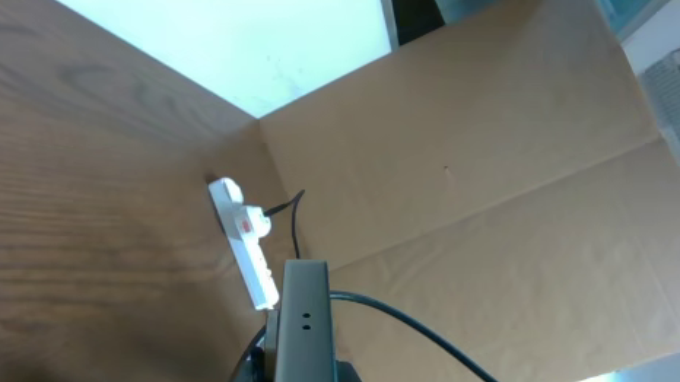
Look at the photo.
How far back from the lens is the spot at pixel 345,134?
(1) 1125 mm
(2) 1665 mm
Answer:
(1)
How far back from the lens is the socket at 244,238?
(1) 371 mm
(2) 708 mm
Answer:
(2)
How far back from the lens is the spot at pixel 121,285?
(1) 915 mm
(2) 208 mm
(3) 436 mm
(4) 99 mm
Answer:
(3)
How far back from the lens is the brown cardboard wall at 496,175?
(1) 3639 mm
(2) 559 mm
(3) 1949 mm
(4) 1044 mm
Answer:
(4)
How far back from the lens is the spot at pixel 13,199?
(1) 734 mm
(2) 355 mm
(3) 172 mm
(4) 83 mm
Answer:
(2)
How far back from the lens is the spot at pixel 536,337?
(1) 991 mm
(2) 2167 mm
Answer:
(1)
